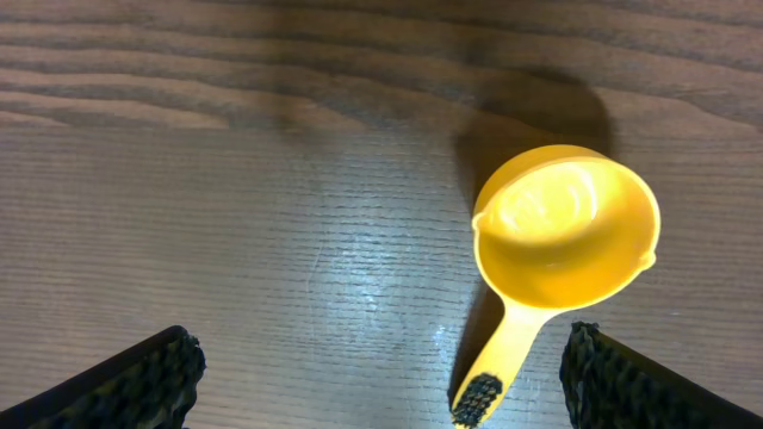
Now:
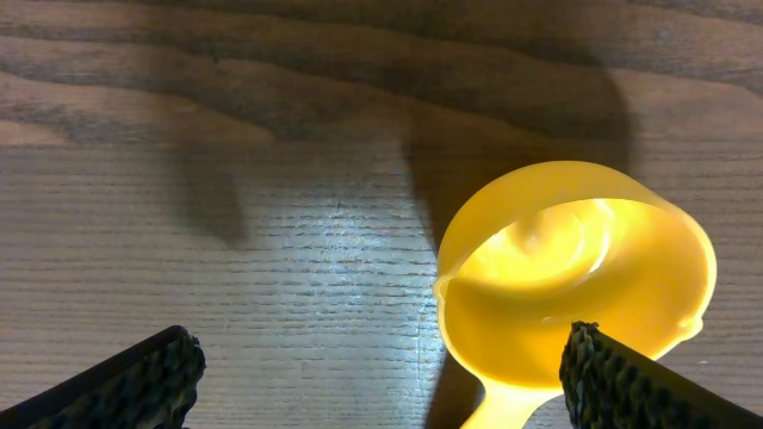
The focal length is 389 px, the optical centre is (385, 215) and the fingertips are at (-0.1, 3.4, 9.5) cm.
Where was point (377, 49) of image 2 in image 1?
[437, 71]
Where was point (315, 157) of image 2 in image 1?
[391, 142]
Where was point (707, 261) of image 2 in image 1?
[653, 211]
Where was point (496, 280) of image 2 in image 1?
[515, 234]
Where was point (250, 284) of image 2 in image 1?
[336, 233]
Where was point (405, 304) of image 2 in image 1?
[446, 253]
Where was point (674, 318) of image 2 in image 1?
[637, 255]
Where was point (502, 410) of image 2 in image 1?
[518, 324]
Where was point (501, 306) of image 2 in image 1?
[519, 255]
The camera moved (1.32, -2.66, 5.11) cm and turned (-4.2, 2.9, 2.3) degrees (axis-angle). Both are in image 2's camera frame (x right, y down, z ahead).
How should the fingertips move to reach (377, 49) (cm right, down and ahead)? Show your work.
Same point in image 1: (437, 71)
Lens distortion: small
Corrected for the turn = (437, 71) rotated by (4.2, -2.9, -2.3) degrees = (412, 37)
Parallax in x = 412 − 377 = 35 px
Pixels from centre = 412 − 385 = 27 px
Depth = (focal length × move right − pixels from centre × move ahead) ÷ parallax = (389 × 1.32 − 27 × 5.11) ÷ 35 = (513.48 − 137.97) ÷ 35 = 375.51 ÷ 35 = 10.7 cm
Right of the camera = (x − centre x) × depth ÷ focal length = (377 − 385) × 10.7 ÷ 389 = -0.2 cm
Down from the camera = (y − centre y) × depth ÷ focal length = (49 − 215) × 10.7 ÷ 389 = -4.6 cm
From the fingertips = (right, down, depth) − fingertips = (-0.2, -4.6, 10.7) − (-0.1, 3.4, 9.5) = (-0.1, -8.0, 1.2) cm
Between the fingers? no
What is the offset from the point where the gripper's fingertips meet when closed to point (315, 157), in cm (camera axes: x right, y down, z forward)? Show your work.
Same point in image 1: (391, 142)
Lens distortion: small
Corrected for the turn = (391, 142) rotated by (4.2, -2.9, -2.3) degrees = (368, 112)
Parallax in x = 368 − 315 = 53 px
Pixels from centre = 368 − 385 = -17 px
Depth = (focal length × move right − pixels from centre × move ahead) ÷ parallax = (389 × 1.32 − (-17) × 5.11) ÷ 53 = (513.48 − (-86.87)) ÷ 53 = 600.35 ÷ 53 = 11.3 cm
Right of the camera = (x − centre x) × depth ÷ focal length = (315 − 385) × 11.3 ÷ 389 = -2.0 cm
Down from the camera = (y − centre y) × depth ÷ focal length = (157 − 215) × 11.3 ÷ 389 = -1.7 cm
From the fingertips = (right, down, depth) − fingertips = (-2.0, -1.7, 11.3) − (-0.1, 3.4, 9.5) = (-1.9, -5.1, 1.8) cm
Between the fingers? no
